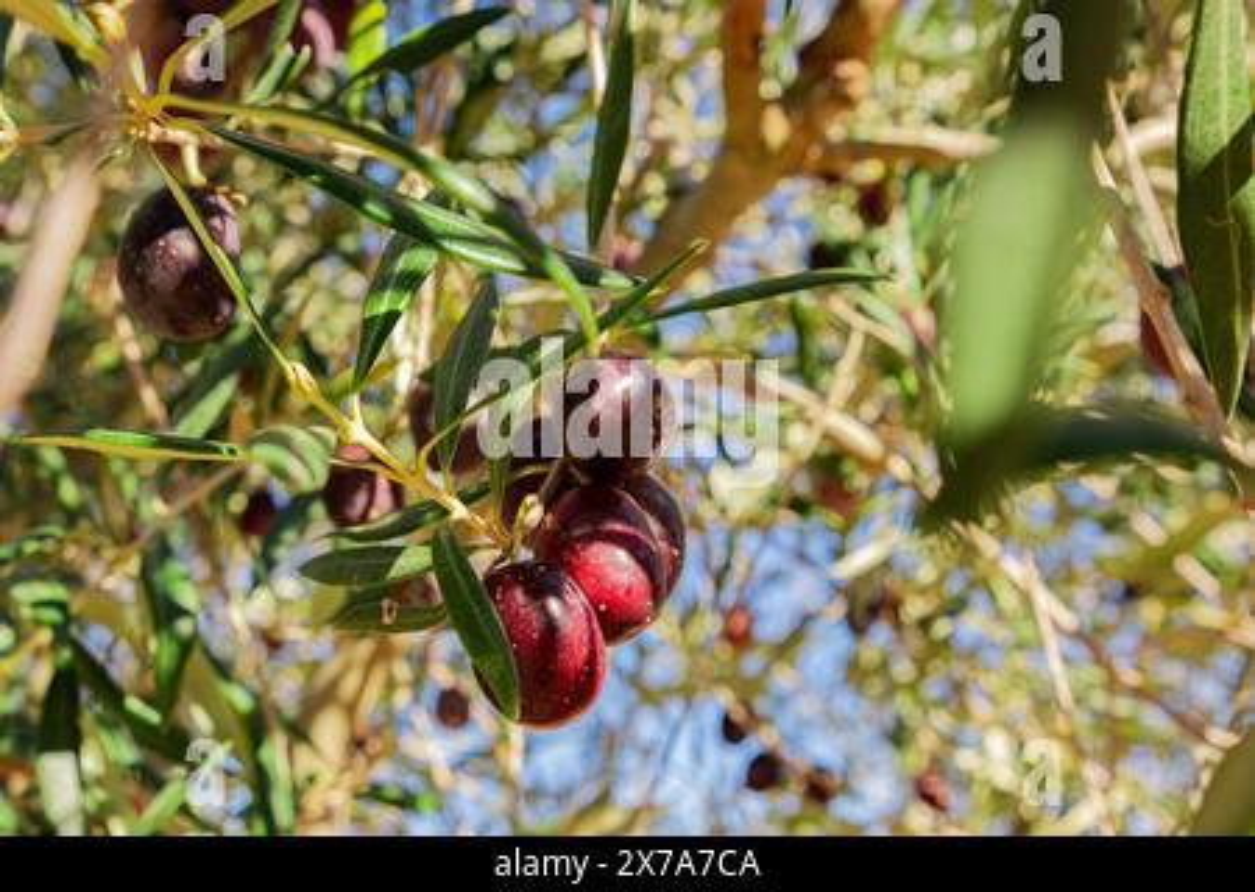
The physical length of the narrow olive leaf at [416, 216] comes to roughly 5 cm.
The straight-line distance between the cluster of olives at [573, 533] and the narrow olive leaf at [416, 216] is 5 cm.
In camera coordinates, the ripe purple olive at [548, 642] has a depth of 29 cm.
